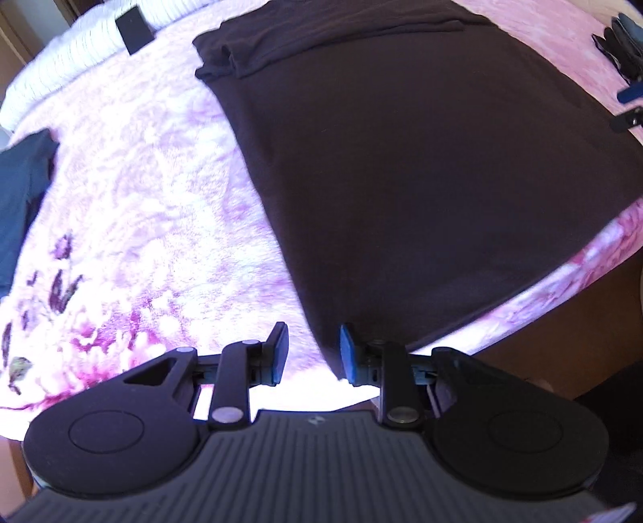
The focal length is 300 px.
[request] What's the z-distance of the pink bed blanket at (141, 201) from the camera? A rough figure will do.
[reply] about 11 in
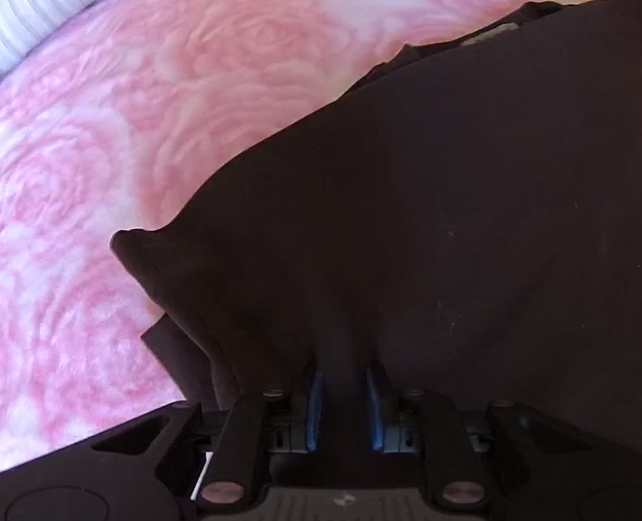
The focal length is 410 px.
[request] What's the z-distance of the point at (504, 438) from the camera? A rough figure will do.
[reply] about 3 in
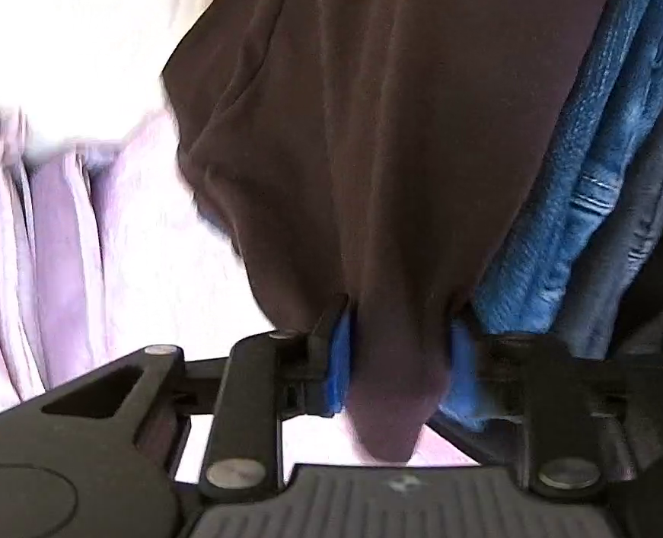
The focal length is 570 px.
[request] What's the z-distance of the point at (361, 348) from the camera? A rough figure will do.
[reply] about 6 in
